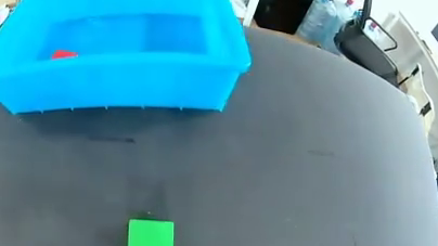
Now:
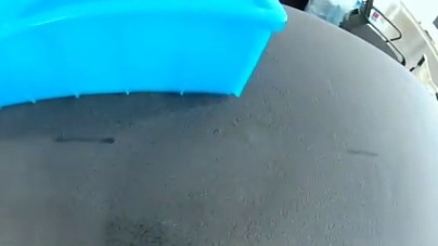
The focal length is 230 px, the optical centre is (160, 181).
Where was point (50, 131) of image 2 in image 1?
[85, 132]
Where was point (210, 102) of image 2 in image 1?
[201, 115]
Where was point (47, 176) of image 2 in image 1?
[83, 164]
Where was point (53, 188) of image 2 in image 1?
[89, 172]
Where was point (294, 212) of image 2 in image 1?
[259, 195]
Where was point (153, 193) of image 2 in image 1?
[159, 177]
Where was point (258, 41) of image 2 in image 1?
[233, 76]
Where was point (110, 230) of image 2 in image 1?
[129, 201]
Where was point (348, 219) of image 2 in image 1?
[306, 203]
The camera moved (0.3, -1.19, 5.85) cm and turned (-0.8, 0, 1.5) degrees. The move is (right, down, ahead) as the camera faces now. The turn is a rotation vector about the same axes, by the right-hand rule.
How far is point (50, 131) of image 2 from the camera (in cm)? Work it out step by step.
Match in image 1: (85, 132)
Lens distortion: too large to triangulate
Depth by eye ~ 13.0 cm
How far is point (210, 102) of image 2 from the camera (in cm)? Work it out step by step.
Match in image 1: (201, 115)
Lens distortion: too large to triangulate
Depth by eye ~ 13.4 cm
